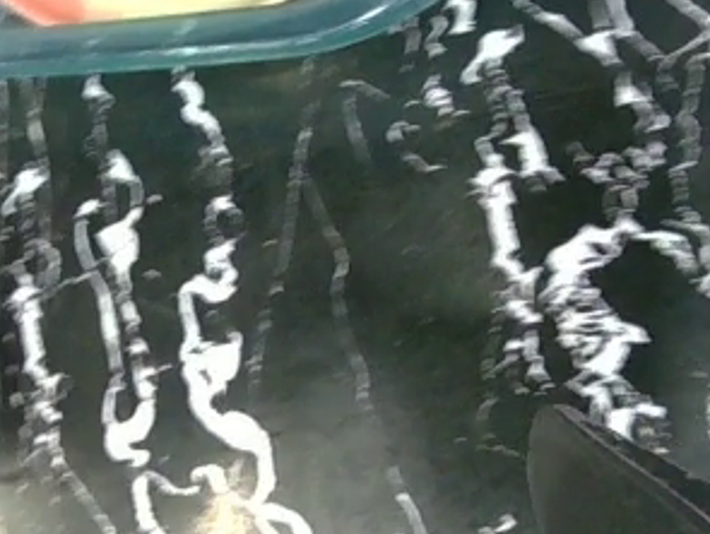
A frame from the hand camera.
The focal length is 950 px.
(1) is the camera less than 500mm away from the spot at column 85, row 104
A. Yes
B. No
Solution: A
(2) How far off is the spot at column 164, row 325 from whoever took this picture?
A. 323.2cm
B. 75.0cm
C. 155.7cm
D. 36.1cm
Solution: D
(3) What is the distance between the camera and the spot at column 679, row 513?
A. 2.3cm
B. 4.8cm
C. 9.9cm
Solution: C
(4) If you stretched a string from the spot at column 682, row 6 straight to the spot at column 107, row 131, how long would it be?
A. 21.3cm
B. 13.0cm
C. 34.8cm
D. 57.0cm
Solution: A
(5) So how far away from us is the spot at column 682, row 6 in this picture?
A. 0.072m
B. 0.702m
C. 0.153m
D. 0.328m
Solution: D
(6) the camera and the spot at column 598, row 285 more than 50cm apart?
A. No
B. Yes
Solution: A
